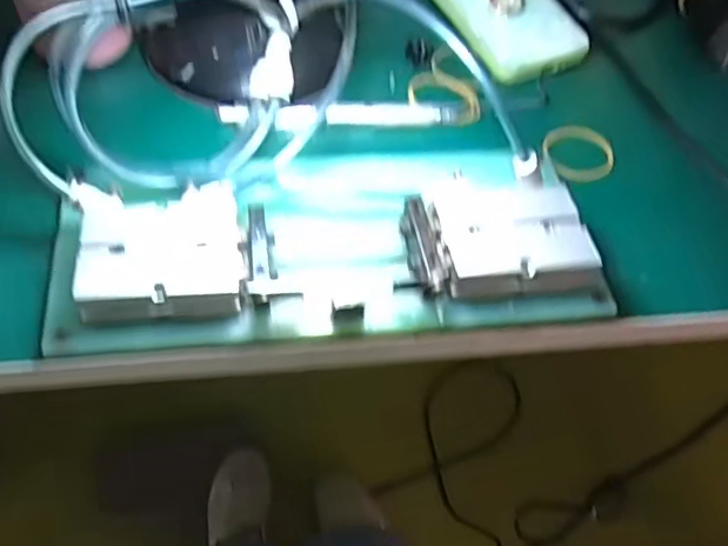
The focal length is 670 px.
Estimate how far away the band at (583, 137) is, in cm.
41.6
